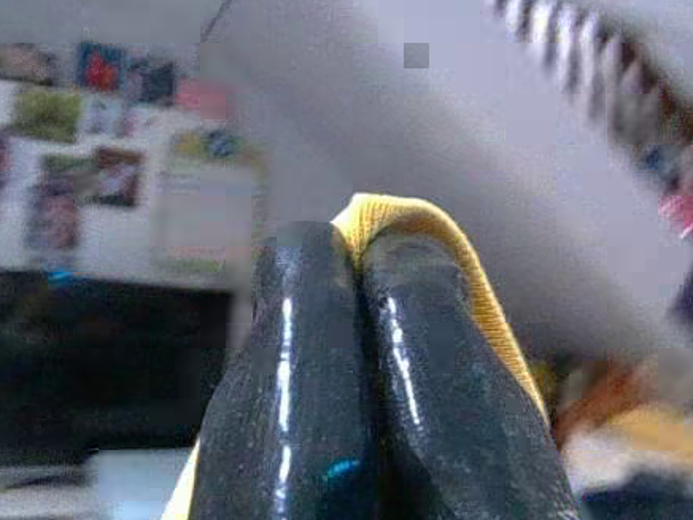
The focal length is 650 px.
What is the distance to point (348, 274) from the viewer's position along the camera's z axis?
80mm

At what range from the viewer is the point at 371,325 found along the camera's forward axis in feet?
0.244

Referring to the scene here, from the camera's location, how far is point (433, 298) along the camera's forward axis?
0.072 meters

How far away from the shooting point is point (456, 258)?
9.8 centimetres

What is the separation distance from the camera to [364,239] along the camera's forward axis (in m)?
0.092

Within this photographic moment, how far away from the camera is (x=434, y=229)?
98mm

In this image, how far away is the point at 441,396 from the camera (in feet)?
0.205

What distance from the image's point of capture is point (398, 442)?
0.062 metres
